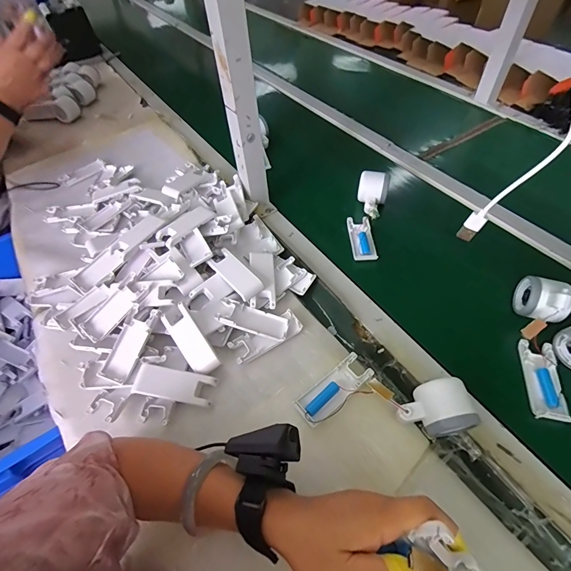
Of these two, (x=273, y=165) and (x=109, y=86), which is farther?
(x=109, y=86)

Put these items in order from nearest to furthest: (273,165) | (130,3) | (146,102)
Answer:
(273,165)
(146,102)
(130,3)

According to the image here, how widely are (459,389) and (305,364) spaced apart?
18.6cm

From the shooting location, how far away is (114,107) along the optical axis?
100.8 cm

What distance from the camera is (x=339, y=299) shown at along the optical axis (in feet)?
1.701

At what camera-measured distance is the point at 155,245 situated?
54.3cm

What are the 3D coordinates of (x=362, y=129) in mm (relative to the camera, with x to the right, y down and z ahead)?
(186, -376, 813)

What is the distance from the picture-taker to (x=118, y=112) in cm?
98.3

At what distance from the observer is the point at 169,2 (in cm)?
192.0

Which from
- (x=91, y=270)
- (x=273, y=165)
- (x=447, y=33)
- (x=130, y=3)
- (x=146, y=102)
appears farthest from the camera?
(x=130, y=3)

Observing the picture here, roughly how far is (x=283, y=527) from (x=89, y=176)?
78.9cm

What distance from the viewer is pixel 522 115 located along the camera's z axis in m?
0.825

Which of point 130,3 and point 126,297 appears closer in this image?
point 126,297

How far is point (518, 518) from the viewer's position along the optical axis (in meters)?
0.353

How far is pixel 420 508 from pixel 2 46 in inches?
34.42

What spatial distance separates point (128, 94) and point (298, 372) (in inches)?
40.19

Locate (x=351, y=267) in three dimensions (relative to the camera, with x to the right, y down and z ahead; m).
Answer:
(0.113, -0.031, 0.583)

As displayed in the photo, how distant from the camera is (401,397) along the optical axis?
0.431m

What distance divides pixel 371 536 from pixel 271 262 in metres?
0.379

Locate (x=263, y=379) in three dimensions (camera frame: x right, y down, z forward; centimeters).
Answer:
(-2.9, 12.5, 44.9)

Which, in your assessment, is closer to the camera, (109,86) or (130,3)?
(109,86)

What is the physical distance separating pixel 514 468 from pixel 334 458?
202mm

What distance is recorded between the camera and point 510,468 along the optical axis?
0.381 metres
